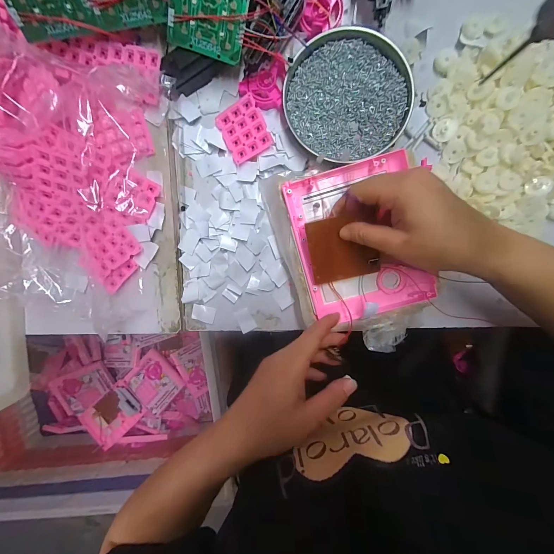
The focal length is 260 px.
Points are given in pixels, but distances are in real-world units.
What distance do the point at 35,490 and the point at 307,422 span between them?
99.9 cm

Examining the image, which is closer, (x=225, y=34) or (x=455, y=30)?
(x=225, y=34)

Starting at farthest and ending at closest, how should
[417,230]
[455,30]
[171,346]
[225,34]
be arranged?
[171,346]
[455,30]
[225,34]
[417,230]

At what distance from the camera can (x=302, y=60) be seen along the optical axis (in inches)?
11.17

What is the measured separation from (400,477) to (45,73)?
19.83 inches

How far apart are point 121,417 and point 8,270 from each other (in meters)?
0.67

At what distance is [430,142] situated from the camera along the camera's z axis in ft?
0.98

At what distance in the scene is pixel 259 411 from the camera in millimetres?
226

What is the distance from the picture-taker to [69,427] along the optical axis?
862 mm

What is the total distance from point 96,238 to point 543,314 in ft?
1.50

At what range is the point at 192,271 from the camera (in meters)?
0.33

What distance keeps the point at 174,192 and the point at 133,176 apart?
44 mm

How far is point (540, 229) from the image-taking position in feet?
1.02

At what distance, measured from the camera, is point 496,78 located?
0.28 meters

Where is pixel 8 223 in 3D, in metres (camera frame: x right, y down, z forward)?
(-0.320, -0.064, 0.307)

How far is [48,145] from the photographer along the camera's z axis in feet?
0.88

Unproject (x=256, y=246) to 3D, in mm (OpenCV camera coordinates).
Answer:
(-25, -38, 318)

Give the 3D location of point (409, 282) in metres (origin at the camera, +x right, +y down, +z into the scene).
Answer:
(0.148, 0.006, 0.288)

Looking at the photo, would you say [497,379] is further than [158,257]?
Yes

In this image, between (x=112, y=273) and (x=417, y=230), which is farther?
(x=112, y=273)

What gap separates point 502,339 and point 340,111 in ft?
3.10

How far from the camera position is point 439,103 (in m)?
0.29

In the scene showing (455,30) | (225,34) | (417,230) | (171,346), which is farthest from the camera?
(171,346)
